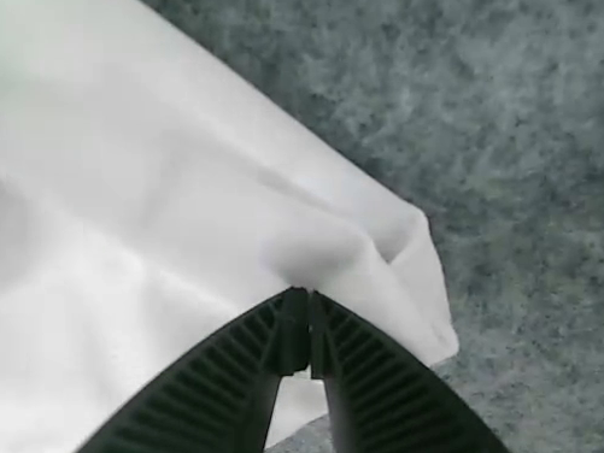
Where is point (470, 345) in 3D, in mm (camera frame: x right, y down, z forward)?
(41, 29, 131)

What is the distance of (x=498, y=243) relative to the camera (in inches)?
4.48

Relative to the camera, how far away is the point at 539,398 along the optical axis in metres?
0.137

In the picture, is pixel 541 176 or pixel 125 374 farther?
pixel 125 374

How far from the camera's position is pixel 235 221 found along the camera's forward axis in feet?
0.379

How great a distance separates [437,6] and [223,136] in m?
0.046

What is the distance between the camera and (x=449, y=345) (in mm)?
129

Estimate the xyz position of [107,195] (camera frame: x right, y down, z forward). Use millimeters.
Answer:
(-40, -6, 118)

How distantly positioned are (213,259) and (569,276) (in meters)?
0.079

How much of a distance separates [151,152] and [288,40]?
36 millimetres

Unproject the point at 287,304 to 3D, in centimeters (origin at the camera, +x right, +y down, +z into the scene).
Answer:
(-0.3, 1.7, 11.9)

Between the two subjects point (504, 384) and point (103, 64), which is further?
point (504, 384)

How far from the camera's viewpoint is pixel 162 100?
0.343 feet

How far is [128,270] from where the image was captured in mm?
128

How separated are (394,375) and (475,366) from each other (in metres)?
0.046

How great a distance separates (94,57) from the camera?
10.2 centimetres

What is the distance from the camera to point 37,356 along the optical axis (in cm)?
14.6

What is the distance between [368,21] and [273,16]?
17 mm

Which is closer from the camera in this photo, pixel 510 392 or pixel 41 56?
pixel 41 56

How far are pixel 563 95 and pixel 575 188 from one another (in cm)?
2.0

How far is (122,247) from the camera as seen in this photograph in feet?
0.409
